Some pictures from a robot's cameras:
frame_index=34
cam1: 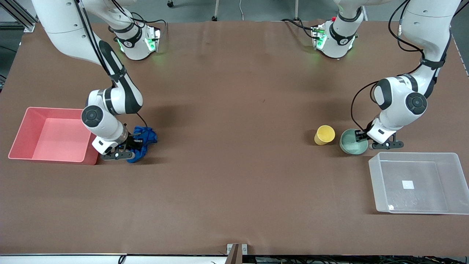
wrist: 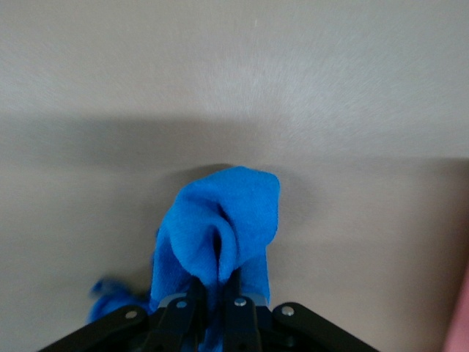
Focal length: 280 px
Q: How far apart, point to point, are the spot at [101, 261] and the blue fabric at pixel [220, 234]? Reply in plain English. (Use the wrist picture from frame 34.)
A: I get 101 mm.
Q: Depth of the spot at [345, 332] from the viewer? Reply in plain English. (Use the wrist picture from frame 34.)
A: Looks like 97 mm.
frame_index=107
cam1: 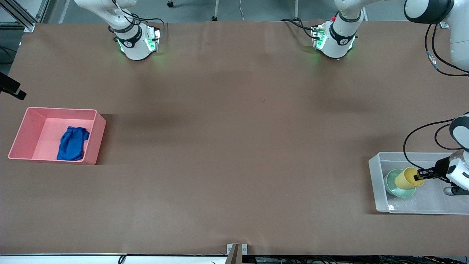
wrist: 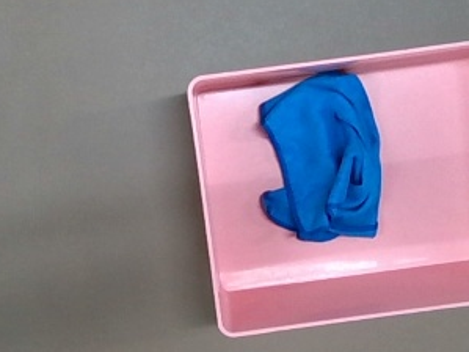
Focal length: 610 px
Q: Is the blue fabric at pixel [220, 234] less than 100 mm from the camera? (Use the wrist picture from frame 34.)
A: no
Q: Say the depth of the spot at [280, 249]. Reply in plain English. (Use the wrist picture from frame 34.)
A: About 189 mm from the camera.
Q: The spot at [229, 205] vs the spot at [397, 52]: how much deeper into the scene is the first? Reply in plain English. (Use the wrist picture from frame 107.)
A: It's 92 mm deeper.
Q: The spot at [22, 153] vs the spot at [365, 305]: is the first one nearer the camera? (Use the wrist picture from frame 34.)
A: yes
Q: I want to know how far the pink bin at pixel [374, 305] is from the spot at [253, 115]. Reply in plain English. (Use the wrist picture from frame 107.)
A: I'd say 224 mm.
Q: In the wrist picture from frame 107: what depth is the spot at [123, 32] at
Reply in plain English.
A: It's roughly 620 mm from the lens.
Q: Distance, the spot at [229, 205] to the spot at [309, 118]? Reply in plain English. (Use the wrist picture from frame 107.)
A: About 124 mm, straight-line.
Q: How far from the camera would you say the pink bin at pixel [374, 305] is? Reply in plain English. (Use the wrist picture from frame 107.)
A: Its depth is about 608 mm.
